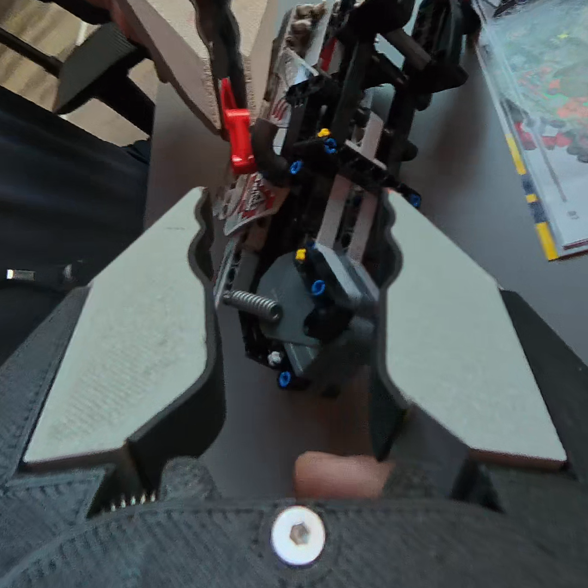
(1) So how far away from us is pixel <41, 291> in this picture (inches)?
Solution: Around 12.5 in.
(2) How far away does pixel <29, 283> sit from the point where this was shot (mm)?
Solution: Around 312 mm.
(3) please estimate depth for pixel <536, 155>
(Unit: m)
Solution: Around 0.166 m.
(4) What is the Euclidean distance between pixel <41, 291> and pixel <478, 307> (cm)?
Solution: Around 31.7 cm.
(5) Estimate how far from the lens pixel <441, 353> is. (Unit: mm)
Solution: Around 80 mm.
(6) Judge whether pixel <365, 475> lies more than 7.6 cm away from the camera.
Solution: Yes.
